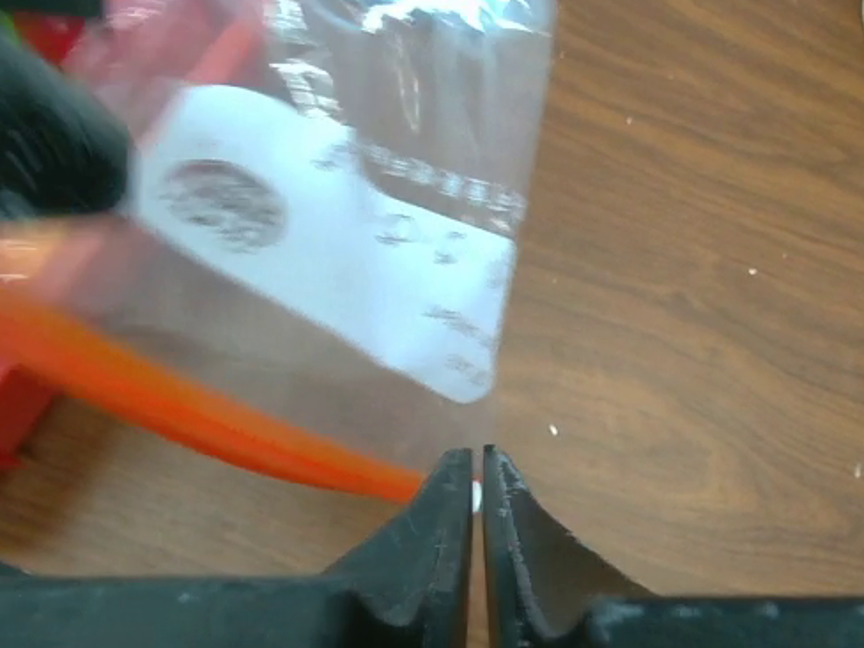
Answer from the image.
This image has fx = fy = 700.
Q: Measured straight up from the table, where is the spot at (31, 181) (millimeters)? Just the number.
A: 261
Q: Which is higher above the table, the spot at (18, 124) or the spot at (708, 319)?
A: spot at (18, 124)
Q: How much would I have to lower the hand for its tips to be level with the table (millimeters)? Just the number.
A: 199
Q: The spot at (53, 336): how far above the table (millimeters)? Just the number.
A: 212
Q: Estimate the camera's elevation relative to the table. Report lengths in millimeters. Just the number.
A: 349
